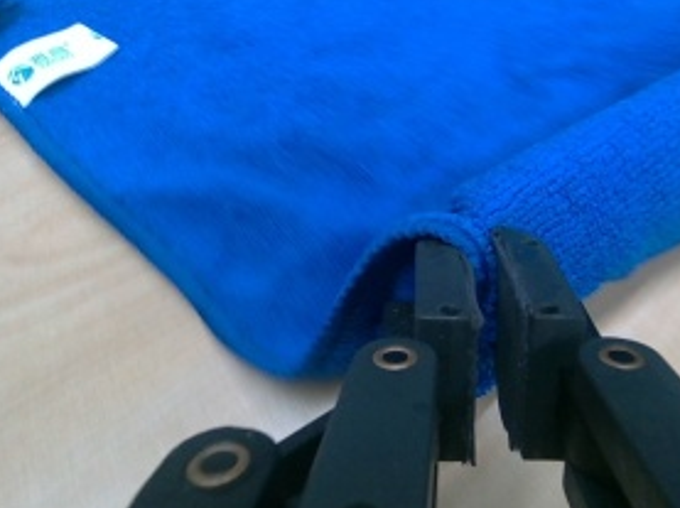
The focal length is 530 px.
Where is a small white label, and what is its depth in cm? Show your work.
Location: (72, 50)
Endpoints: (3, 86), (97, 33)
Size in pixels = sqrt((97 - 3)^2 + (86 - 33)^2) = 108 px
True size ≈ 3.4 cm
Distance = focal length * true size / size in pixels = 530 * 3.4 / 108 = 16.7 cm
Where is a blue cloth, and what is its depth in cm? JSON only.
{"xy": [347, 101], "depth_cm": 17.2}
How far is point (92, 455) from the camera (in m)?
0.117
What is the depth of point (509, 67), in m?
0.186
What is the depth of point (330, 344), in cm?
11.0
